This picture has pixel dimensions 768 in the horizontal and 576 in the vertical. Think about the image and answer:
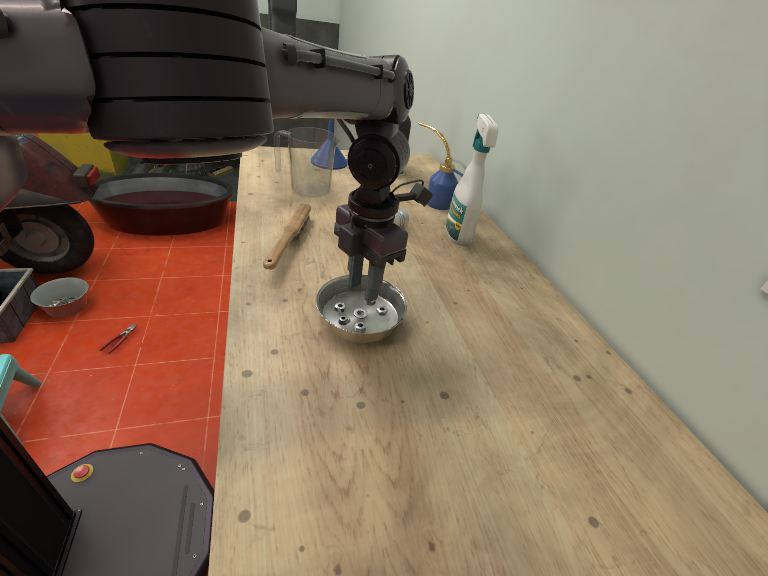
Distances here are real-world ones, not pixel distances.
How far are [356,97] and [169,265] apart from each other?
84.20 inches

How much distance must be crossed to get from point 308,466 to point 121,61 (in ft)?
1.379

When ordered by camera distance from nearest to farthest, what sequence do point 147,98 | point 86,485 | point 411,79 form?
point 147,98
point 411,79
point 86,485

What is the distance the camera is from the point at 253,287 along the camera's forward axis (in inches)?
27.50

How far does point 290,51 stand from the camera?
0.243m

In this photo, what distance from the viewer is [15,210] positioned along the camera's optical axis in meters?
1.725

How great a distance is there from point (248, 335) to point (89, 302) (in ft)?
5.633

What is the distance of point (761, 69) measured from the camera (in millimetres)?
473

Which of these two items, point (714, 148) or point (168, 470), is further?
point (168, 470)

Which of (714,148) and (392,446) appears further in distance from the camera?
(714,148)

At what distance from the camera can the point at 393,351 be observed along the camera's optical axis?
2.033 feet

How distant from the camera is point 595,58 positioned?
27.79 inches

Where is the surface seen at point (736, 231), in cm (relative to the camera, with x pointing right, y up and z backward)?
(45.6, 7.3, -50.7)

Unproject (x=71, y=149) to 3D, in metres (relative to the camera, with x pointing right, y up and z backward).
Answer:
(-2.126, 0.942, -2.665)

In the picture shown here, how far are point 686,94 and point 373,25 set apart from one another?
75.56 inches

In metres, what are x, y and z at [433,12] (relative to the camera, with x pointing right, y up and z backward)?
(0.170, 0.946, -1.346)

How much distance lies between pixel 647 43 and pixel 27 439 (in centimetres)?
197.0

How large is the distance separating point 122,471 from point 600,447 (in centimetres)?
113.3

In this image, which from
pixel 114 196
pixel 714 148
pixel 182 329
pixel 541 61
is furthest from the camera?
pixel 114 196

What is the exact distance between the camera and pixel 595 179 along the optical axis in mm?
720

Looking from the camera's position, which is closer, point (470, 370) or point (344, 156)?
point (470, 370)

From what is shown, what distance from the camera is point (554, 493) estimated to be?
470mm

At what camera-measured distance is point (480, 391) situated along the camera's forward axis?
57.9 cm
